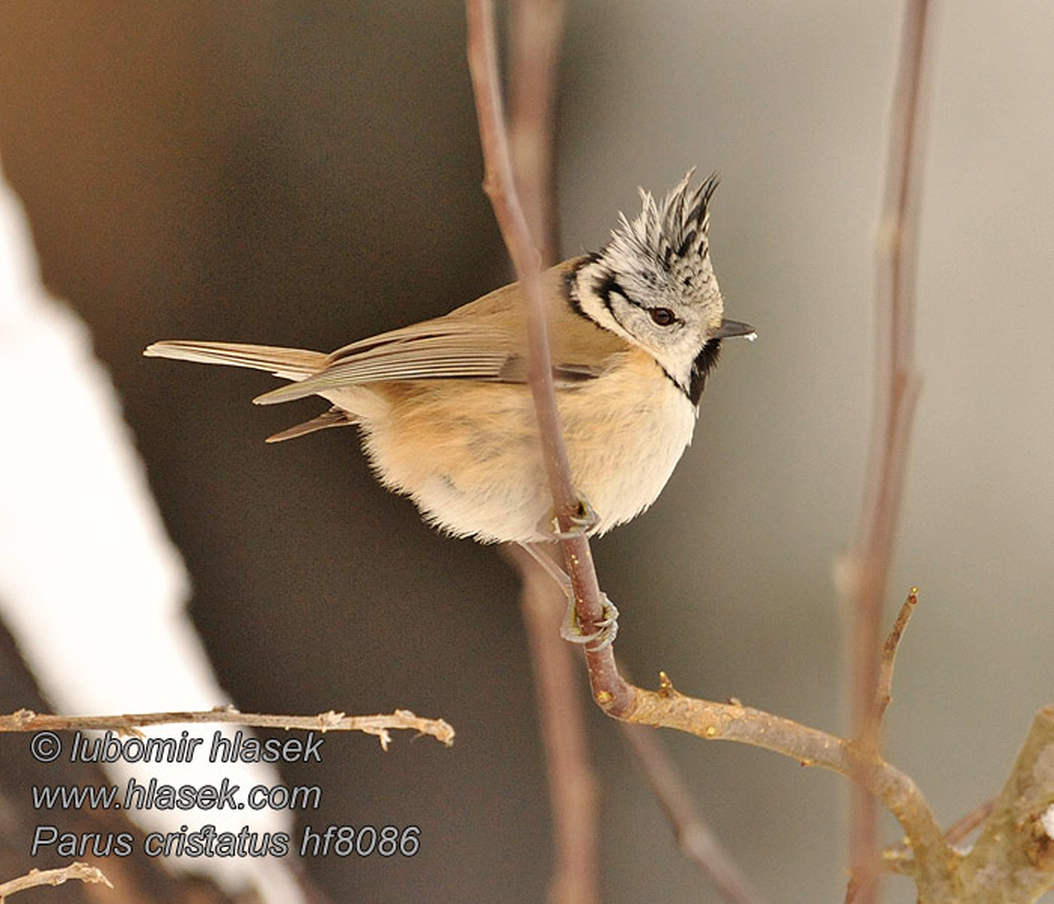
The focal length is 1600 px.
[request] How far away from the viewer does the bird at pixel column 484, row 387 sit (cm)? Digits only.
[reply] 27.5
